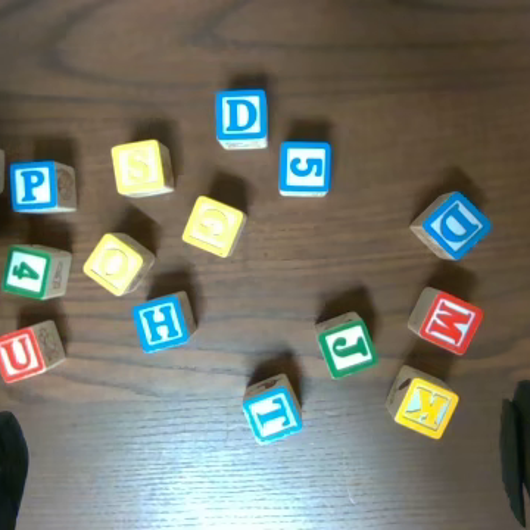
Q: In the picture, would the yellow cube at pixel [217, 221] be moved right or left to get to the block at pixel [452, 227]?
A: right
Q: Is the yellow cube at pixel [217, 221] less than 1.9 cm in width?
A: No
